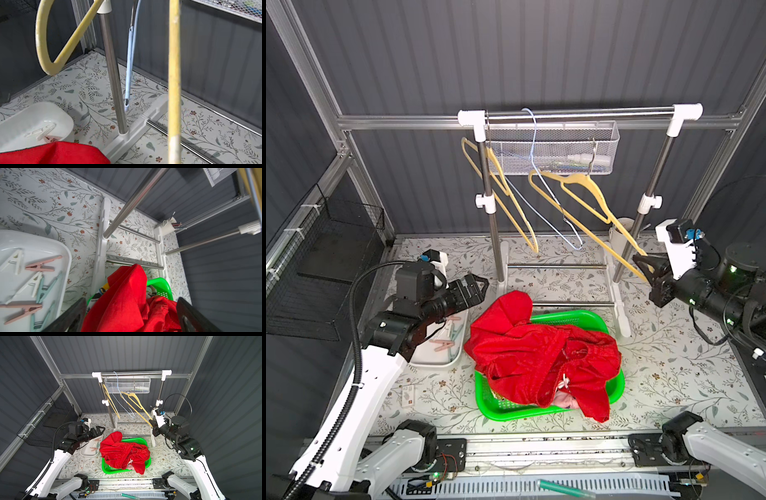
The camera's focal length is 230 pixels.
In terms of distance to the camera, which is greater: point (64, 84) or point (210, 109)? Point (64, 84).
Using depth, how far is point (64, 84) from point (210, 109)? 51.4 cm.
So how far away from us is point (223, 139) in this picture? 61.7 cm.
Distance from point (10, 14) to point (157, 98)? 45.6 cm.
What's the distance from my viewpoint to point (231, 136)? 62.2 cm.
